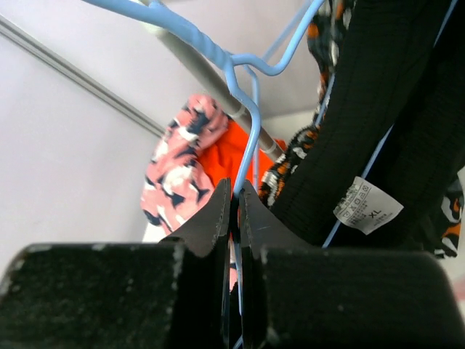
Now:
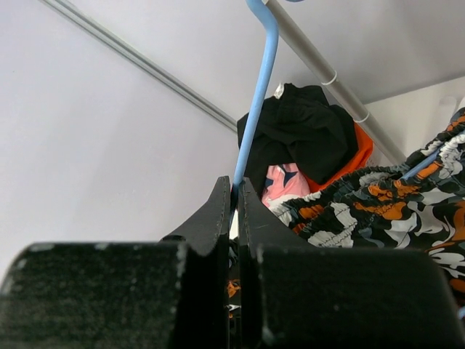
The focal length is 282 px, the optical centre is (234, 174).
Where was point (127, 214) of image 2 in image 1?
[5, 225]
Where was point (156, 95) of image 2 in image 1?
[50, 81]
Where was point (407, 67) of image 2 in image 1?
[317, 91]
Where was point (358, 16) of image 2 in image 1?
[276, 36]
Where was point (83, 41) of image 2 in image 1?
out of view
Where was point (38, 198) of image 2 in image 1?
out of view
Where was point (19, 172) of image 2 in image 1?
out of view
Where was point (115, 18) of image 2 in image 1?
out of view
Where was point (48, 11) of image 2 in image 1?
out of view
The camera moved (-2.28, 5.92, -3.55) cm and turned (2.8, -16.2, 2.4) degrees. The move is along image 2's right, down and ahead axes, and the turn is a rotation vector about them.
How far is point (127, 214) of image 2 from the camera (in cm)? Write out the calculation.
In image 1: (5, 225)
Lens distortion: too large to triangulate
Estimated depth ~ 79.3 cm
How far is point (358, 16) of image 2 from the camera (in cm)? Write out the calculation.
In image 1: (276, 36)
Lens distortion: small
Without the rotation = (276, 36) rotated by (-2.8, 16.2, -2.4) degrees = (355, 39)
Parallax in y = 39 - 16 = 23 px
Pixels from centre = 39 - 174 = -135 px
Depth = (focal length * move down - pixels from centre * move ahead) / parallax = (282 * 5.92 - (-135) * (-3.55)) / 23 = (1669.44 - 479.25) / 23 = 1190.19 / 23 = 51.7 cm
